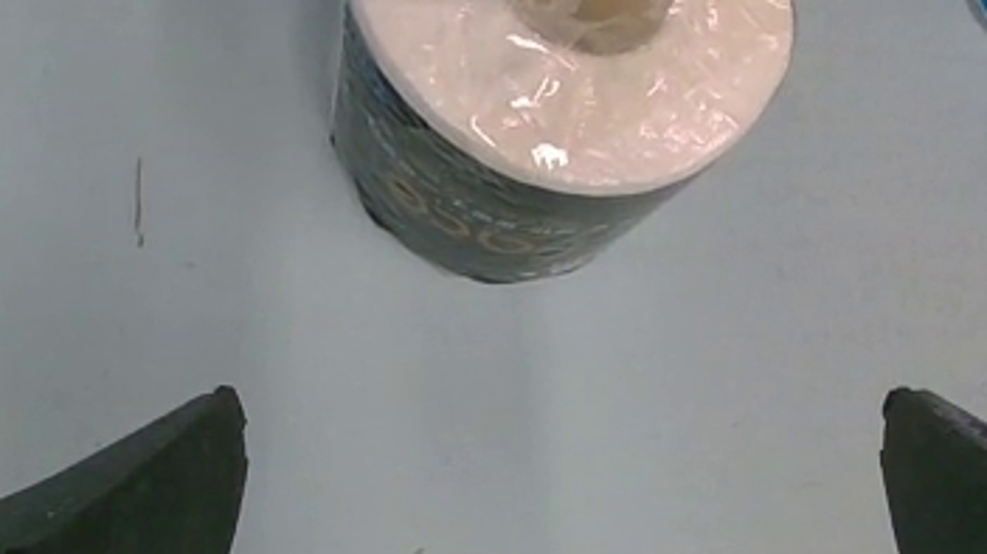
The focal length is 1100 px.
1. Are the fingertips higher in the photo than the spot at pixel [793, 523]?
yes
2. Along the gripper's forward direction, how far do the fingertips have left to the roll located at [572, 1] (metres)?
about 0.115 metres
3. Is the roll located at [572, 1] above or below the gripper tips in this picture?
above
